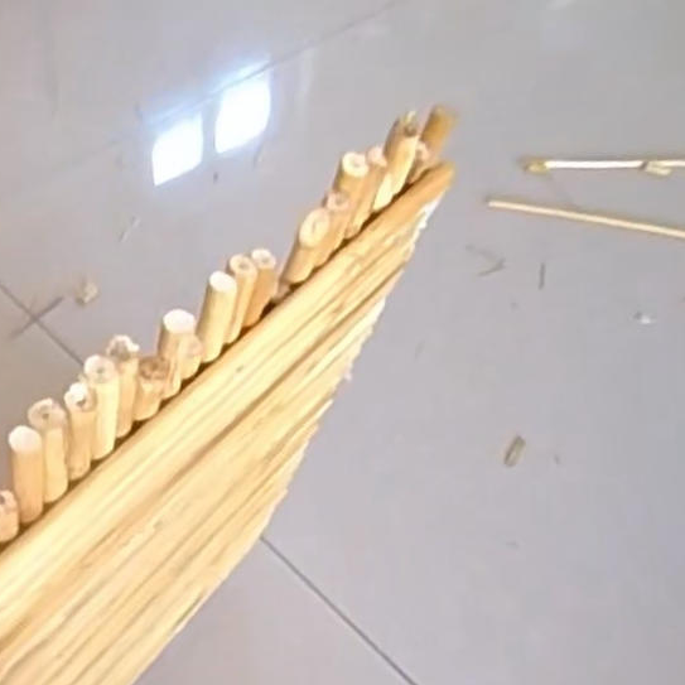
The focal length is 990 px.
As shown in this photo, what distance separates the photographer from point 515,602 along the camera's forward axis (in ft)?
2.580

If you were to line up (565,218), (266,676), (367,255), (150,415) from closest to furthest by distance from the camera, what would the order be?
(150,415) < (367,255) < (266,676) < (565,218)

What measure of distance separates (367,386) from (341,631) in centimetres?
22.2

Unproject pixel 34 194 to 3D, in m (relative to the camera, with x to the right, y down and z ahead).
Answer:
(-0.336, -0.161, 1.072)

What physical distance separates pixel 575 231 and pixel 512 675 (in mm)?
522

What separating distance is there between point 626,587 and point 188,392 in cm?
58.4

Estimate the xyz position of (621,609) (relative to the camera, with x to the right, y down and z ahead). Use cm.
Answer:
(21.9, 21.1, 79.3)

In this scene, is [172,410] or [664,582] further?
[664,582]

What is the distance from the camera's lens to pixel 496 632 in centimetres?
76.8

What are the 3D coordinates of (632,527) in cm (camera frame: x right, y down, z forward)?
(24.2, 15.5, 84.4)

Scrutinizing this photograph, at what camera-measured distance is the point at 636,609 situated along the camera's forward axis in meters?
0.794

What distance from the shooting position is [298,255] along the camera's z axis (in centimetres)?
34.9

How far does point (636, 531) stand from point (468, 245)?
351 millimetres

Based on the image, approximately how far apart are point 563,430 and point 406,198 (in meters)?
0.552

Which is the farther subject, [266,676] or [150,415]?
[266,676]

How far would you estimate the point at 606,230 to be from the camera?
109.7cm

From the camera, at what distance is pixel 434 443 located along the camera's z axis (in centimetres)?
86.0

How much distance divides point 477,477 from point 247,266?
0.574m

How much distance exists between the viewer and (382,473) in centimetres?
82.6

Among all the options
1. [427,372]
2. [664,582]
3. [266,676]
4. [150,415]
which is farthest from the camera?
[427,372]

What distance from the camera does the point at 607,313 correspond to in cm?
101.5

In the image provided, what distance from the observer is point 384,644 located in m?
0.741

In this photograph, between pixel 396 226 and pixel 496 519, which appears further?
pixel 496 519
